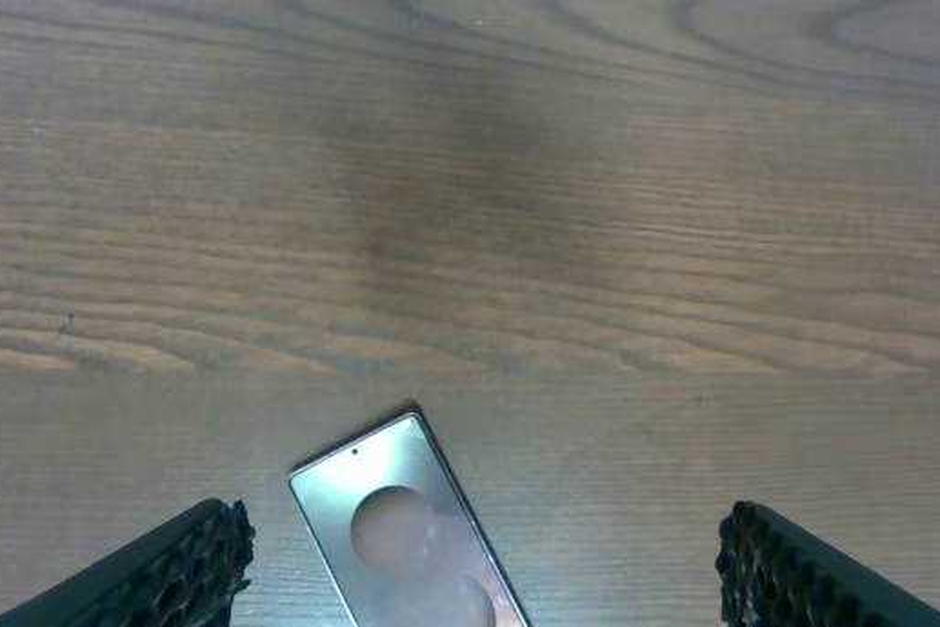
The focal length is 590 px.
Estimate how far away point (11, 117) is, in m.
0.327
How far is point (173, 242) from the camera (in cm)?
32.7
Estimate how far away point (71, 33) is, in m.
0.341
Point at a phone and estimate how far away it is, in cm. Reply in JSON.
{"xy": [406, 553], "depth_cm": 31.5}
